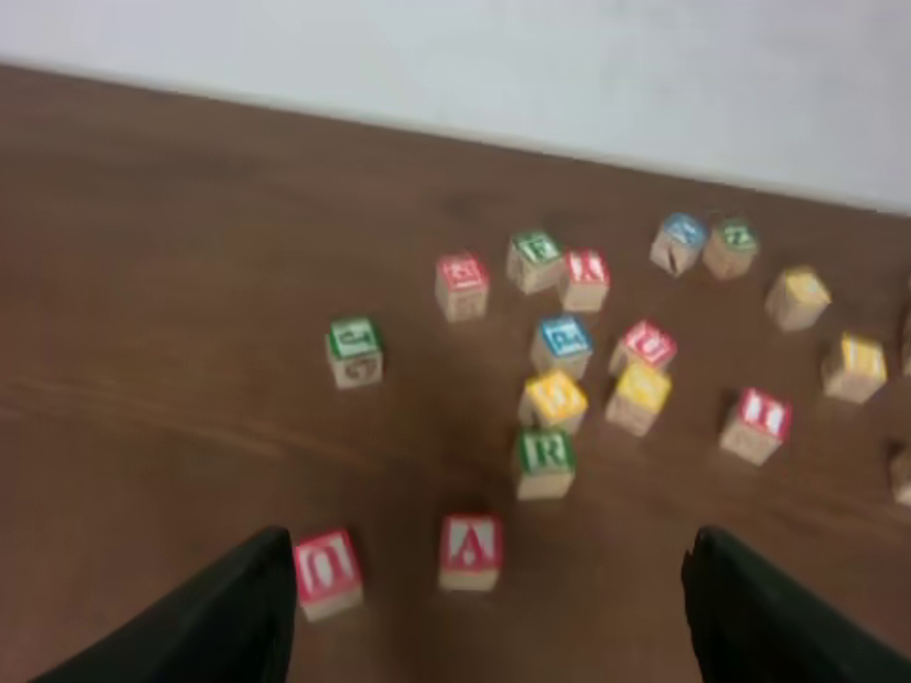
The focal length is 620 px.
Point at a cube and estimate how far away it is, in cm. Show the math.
Position in the image: (467, 551)
Edge pixels: (471, 515), (471, 590)
Span in pixels = 590 - 515 = 75 px
Physical span: about 4.0 cm
Depth = focal length * physical span / span in pixels = 620 * 4.0 / 75 = 33.1 cm
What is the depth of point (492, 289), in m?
0.475
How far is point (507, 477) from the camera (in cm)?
37.9
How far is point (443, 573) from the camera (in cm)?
31.7
